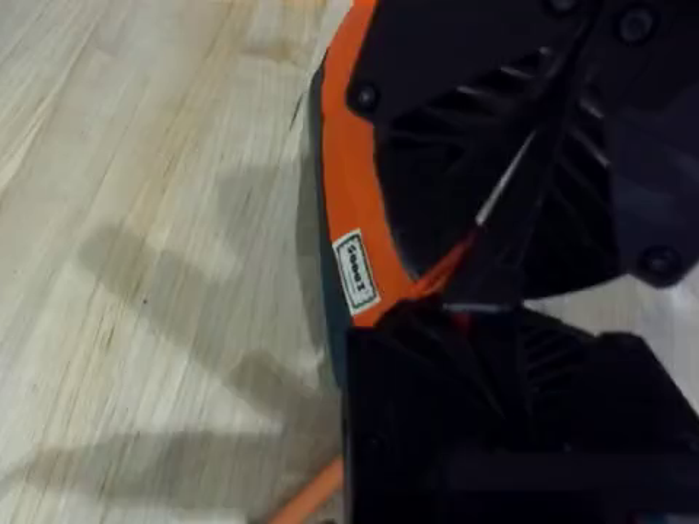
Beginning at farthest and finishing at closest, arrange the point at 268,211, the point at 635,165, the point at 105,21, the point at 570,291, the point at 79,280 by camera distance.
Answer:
the point at 105,21
the point at 268,211
the point at 79,280
the point at 570,291
the point at 635,165

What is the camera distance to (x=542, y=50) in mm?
136

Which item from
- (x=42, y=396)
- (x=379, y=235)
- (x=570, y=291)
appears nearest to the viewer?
(x=570, y=291)

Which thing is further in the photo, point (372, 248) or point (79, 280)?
point (79, 280)

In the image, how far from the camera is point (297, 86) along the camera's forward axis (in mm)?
342

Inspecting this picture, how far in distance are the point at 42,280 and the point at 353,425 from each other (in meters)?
0.226

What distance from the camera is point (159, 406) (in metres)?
0.253

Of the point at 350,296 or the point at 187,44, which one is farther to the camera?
the point at 187,44

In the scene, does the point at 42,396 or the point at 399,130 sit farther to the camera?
the point at 42,396

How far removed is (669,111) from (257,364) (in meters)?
0.207

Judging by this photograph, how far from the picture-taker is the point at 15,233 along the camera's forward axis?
0.274 m

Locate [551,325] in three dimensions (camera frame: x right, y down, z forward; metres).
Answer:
(0.050, 0.016, 0.133)

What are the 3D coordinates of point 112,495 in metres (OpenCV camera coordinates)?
(-0.107, 0.105, 0.235)

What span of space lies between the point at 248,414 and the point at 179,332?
0.054 m

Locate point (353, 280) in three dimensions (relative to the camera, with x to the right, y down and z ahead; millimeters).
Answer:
(2, 8, 239)

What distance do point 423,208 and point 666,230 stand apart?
0.068 m

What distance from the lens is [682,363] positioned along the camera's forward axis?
0.310 m

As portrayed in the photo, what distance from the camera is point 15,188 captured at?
28.3 cm

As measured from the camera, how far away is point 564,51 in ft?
0.440

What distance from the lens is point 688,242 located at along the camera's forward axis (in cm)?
13.6

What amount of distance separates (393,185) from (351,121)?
0.291 ft

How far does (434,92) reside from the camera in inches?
5.93

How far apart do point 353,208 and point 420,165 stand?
7.9 cm
